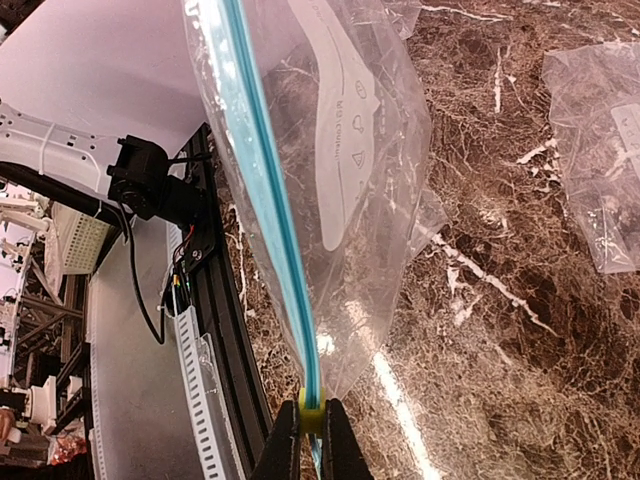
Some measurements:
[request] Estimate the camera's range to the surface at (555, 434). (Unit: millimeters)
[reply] 151 mm
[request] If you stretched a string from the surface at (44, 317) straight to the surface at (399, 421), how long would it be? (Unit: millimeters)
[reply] 3751 mm
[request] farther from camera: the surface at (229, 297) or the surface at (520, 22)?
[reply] the surface at (229, 297)
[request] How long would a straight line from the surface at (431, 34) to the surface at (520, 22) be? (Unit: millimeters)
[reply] 105 mm
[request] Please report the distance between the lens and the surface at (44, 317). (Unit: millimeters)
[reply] 2681 mm
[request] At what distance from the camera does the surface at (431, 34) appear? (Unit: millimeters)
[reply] 326 mm
